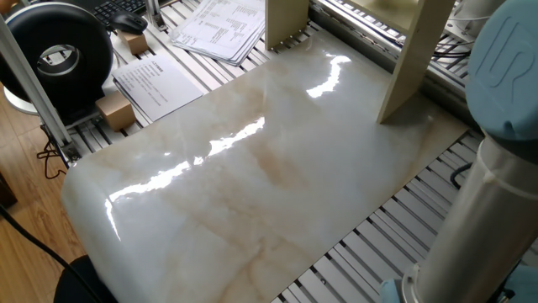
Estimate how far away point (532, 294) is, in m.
0.536
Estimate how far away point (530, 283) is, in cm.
54.7
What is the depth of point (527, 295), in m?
0.534
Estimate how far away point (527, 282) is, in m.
0.547
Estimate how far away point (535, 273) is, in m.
0.558
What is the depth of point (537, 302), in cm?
52.9
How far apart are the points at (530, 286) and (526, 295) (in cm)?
1.7
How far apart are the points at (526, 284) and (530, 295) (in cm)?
1.5
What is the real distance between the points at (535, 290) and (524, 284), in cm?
1.5
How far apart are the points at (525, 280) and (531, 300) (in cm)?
2.9
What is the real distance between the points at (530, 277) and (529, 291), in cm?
2.4
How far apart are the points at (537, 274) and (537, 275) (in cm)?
0.1
